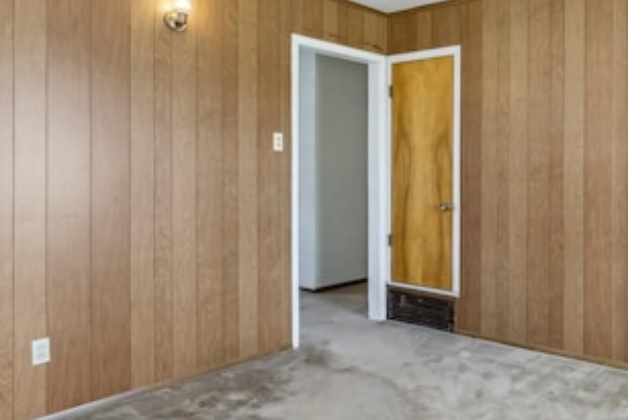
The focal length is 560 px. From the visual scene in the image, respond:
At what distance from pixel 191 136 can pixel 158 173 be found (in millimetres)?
291

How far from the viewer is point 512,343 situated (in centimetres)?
381

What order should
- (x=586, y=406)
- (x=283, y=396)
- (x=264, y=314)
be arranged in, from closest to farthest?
1. (x=586, y=406)
2. (x=283, y=396)
3. (x=264, y=314)

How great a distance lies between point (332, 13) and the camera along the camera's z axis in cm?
419

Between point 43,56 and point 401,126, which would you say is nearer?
point 43,56

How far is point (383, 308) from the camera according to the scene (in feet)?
15.3

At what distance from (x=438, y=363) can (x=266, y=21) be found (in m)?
2.48

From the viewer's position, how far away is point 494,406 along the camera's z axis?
2840 millimetres

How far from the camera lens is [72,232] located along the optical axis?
320cm

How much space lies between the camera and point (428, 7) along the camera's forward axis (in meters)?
4.23

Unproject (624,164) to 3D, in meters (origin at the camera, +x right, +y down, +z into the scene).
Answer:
(1.91, -0.27, 3.13)

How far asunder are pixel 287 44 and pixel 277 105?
1.41 ft

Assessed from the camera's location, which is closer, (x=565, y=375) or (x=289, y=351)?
(x=565, y=375)

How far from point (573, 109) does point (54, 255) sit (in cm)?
304

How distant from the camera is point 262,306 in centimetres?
395

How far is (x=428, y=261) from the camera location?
14.3 ft

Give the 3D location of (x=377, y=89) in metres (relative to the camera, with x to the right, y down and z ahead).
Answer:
(0.54, -0.99, 4.57)

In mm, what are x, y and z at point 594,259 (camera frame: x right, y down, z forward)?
(1795, 321, 3330)

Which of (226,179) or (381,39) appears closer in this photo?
(226,179)

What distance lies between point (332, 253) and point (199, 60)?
115 inches

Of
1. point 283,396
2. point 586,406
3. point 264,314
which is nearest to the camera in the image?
point 586,406

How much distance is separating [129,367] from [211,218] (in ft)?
3.04

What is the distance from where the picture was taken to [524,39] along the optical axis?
143 inches
